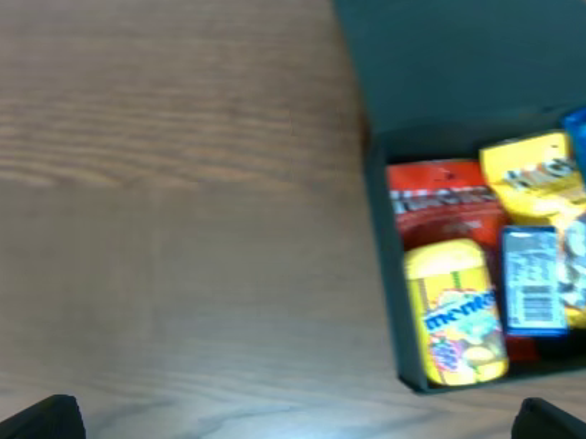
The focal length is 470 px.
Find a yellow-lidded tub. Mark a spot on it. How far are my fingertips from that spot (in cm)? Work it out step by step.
Where the fingertips would meet: pixel (288, 422), depth ≈ 9.5 cm
Yellow-lidded tub: pixel (453, 299), depth ≈ 29.9 cm
Forward = object depth - fingertip depth = 29.9 - 9.5 = 20.4 cm
Right of the fingertips ≈ 10.4 cm
Down from the fingertips ≈ -0.7 cm
Straight-line distance = sqrt(forward^2 + right^2 + down^2) = sqrt(20.4^2 + 10.4^2 + (-0.7)^2) = 22.9 cm
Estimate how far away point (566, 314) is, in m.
0.343
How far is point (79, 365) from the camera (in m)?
0.394
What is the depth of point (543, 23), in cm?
37.5
